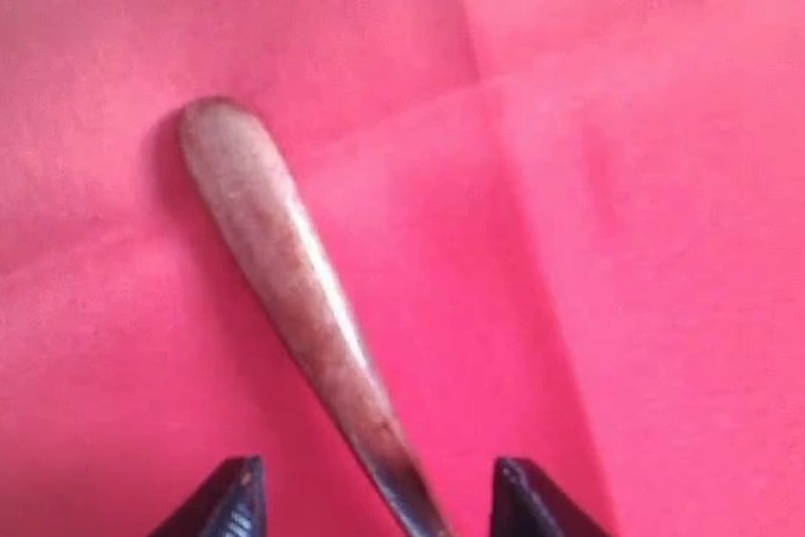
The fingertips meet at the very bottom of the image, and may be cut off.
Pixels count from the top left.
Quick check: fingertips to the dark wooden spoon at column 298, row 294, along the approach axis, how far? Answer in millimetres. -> ~18 mm.
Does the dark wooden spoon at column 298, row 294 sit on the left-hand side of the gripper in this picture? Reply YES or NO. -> YES.
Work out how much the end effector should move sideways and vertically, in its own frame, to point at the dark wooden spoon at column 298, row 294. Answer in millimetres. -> Left 15 mm and up 32 mm.
